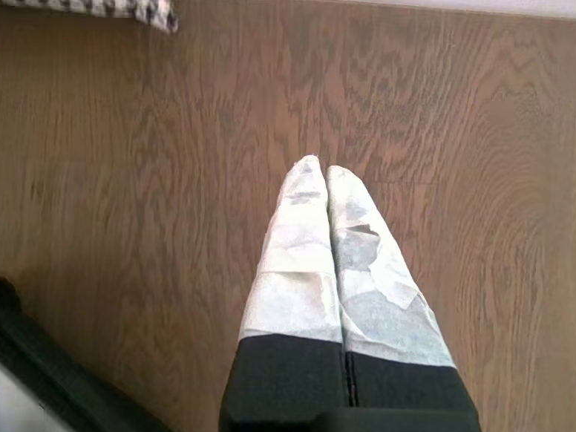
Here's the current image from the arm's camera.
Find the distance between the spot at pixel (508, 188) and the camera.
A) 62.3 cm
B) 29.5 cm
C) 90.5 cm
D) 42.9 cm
A
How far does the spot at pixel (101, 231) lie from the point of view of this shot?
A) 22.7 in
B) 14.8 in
A
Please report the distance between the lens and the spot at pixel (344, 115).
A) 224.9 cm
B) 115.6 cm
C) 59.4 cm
C
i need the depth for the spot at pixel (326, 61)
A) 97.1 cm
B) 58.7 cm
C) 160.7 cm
B
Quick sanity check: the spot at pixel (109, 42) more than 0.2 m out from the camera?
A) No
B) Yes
B
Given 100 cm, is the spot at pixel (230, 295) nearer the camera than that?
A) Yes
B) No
A
